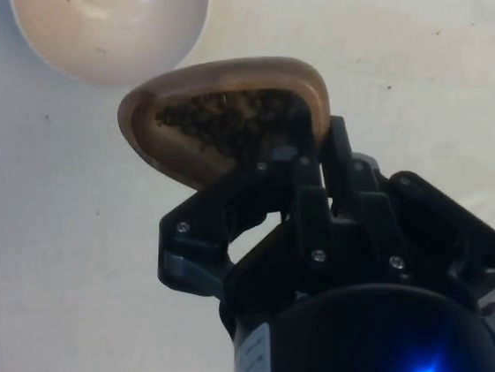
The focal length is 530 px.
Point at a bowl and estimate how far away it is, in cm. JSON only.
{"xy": [109, 33], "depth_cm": 38.7}
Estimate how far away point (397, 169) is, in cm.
57.2
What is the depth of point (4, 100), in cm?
41.0
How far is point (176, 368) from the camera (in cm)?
69.8
